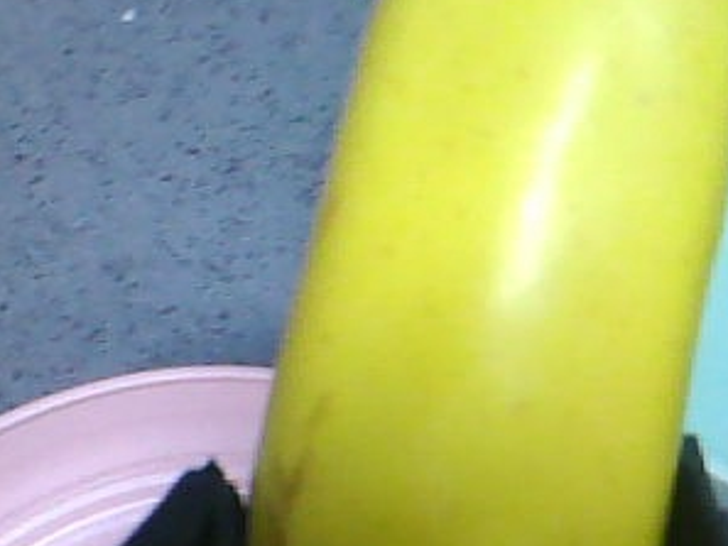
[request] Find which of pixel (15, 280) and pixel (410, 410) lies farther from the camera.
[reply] pixel (15, 280)
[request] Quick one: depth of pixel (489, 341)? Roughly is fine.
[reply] 10cm
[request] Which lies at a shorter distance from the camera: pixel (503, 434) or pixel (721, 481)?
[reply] pixel (503, 434)
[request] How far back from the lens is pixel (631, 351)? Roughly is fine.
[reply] 10cm
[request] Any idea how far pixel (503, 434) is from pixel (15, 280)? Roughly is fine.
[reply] 25cm
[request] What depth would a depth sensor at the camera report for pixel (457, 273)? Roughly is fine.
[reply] 10cm
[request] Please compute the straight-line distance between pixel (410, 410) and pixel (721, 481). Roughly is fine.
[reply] 13cm
